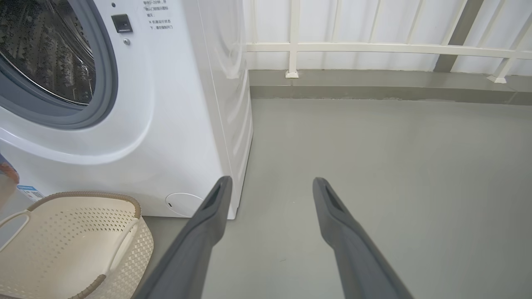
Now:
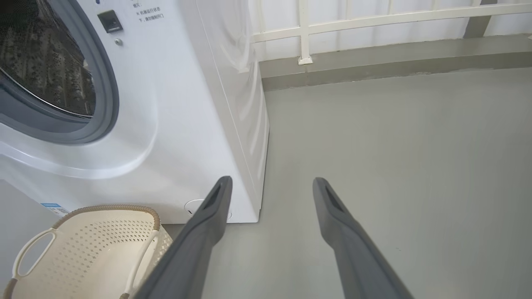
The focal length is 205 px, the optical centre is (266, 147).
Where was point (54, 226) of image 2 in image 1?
[29, 209]
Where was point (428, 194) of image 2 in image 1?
[387, 205]
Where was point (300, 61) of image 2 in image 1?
[287, 75]
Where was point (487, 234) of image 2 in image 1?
[433, 243]
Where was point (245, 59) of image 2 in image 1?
[237, 67]
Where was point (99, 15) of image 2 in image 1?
[113, 17]
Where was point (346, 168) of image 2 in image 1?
[319, 177]
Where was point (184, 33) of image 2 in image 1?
[188, 44]
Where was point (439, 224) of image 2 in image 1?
[393, 231]
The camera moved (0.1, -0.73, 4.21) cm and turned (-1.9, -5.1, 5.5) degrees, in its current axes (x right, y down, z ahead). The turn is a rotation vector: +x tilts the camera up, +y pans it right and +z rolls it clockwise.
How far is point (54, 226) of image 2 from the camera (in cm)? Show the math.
Match in image 1: (29, 209)
Lens distortion: too large to triangulate
Estimated depth ≈ 43.4 cm
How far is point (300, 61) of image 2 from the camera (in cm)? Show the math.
Match in image 1: (287, 75)
Lens distortion: small
Without the rotation = (287, 75) rotated by (1.9, 5.1, -5.5) degrees = (298, 64)
Disparity in y = 64 − 61 = 3 px, too small to triangulate
Estimated depth ≈ 98.4 cm
